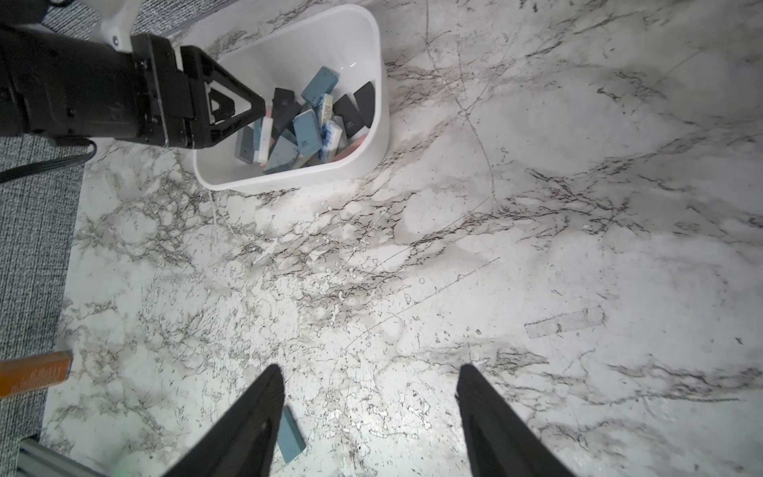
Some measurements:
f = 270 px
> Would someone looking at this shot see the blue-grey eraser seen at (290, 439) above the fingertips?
No.
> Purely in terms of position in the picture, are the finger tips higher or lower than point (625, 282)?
In the picture, the finger tips appear lower than point (625, 282).
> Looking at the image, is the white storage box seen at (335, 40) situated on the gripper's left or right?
Going by the photo, left.
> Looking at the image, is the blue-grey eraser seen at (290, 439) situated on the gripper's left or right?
Going by the photo, left.
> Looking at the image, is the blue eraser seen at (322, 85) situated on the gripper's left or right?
Going by the photo, left.
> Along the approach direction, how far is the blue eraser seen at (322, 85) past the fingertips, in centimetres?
31.4 centimetres ahead.
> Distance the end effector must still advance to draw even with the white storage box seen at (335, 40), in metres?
That'd be 0.307 metres.
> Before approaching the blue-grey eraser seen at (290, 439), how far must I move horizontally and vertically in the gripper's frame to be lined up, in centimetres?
Go 9.0 centimetres to the left and 23.1 centimetres down.
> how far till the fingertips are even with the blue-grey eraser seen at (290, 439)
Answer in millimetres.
102 millimetres in the pointing direction.
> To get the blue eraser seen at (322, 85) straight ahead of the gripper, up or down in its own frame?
To aim directly at the blue eraser seen at (322, 85), the end effector must shift, in its own frame, up.
